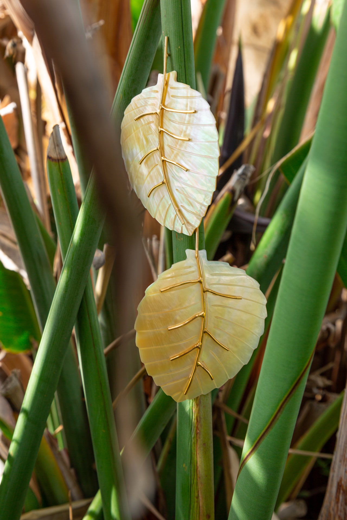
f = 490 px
The true length of the gold midrib at pixel (167, 131), not its pixel size, is 5.6 centimetres.
Measured end to end, the leaf-shaped earring at pixel (170, 152) is approximately 5.7 centimetres.
